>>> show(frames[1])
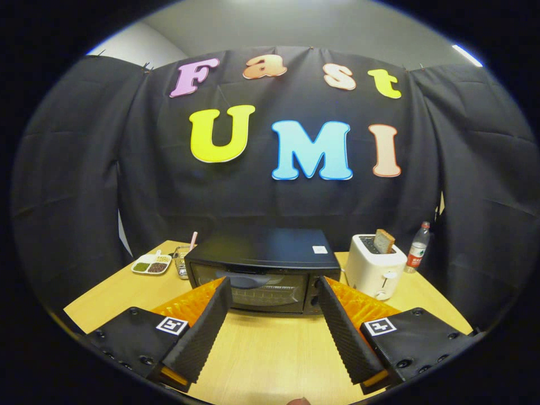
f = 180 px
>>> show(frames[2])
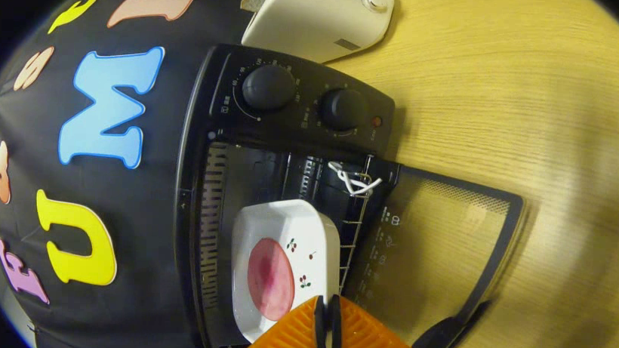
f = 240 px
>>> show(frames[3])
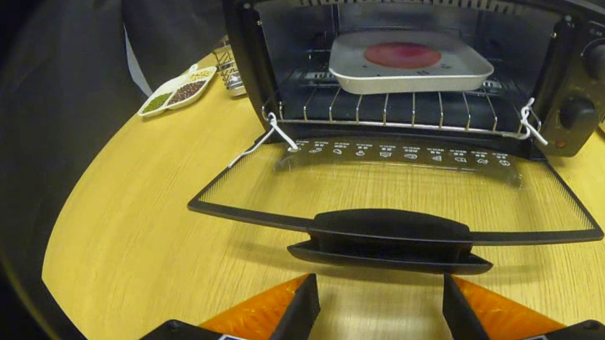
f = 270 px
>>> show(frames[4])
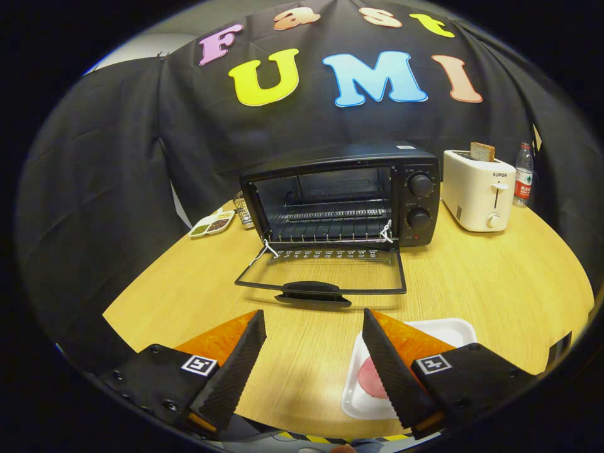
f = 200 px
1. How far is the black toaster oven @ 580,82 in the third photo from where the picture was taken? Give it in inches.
Approximately 4.5 inches.
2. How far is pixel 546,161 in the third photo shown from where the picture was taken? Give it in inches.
The camera is 7.2 inches from pixel 546,161 in the third photo shown.
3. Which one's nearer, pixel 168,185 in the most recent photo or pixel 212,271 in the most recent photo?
I'd say pixel 212,271 in the most recent photo.
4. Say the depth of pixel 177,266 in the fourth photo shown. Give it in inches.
Close to 18.2 inches.
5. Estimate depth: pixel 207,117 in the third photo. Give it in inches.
Close to 15.5 inches.
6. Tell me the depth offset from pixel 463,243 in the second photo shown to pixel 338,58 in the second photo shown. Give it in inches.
Roughly 8.2 inches farther from the camera.
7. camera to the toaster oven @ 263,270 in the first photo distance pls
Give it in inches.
Depth: 12.6 inches.
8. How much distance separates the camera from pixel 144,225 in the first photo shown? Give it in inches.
33.4 inches from the camera.
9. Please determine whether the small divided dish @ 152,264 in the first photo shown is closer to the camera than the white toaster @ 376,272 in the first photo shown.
no
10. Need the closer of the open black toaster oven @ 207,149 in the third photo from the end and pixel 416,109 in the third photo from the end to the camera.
The open black toaster oven @ 207,149 in the third photo from the end is nearer.
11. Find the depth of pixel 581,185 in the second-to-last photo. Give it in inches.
Pixel 581,185 in the second-to-last photo sits about 6.1 inches away.
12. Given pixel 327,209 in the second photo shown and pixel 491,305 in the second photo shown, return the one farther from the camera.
Pixel 327,209 in the second photo shown is deeper.
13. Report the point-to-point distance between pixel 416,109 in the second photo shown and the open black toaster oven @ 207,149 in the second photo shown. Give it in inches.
About 6.9 inches apart.
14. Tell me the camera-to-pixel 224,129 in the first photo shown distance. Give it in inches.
29.9 inches from the camera.
